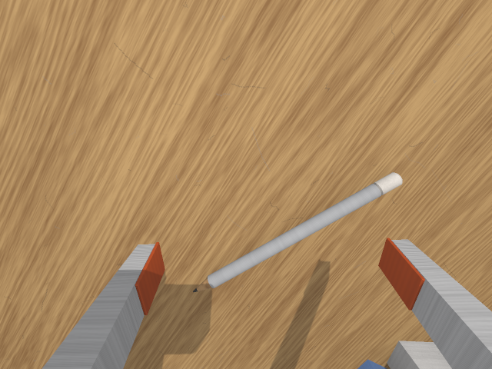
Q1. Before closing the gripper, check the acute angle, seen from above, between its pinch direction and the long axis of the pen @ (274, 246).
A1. Approximately 29°.

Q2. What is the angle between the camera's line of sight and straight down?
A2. Approximately 21°.

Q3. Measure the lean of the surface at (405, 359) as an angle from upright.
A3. Approximately 0°.

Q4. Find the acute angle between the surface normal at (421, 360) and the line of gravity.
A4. Approximately 90°.

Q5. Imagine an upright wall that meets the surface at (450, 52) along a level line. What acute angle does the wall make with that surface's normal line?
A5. Approximately 0°.

